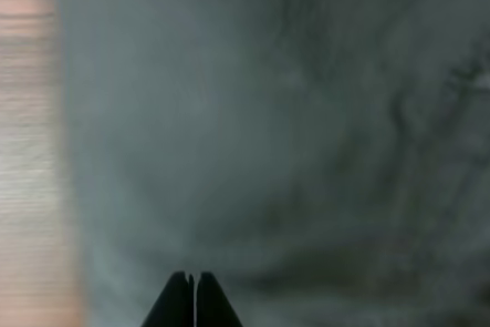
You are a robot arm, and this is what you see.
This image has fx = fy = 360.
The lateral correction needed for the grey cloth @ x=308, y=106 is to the right.
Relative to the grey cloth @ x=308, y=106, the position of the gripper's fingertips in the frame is lower.
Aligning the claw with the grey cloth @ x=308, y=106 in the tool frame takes 0.043 m to the right and 0.031 m up.
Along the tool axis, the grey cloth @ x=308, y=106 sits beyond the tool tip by 0.062 m.
